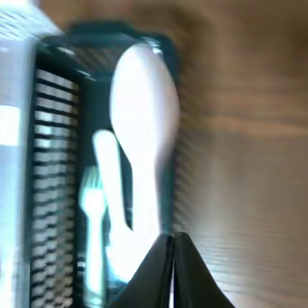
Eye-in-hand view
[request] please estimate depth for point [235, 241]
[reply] 0.290 metres
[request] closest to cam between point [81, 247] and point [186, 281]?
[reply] point [186, 281]
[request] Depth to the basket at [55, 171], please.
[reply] 0.277 metres
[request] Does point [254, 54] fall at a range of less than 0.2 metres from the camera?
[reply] no
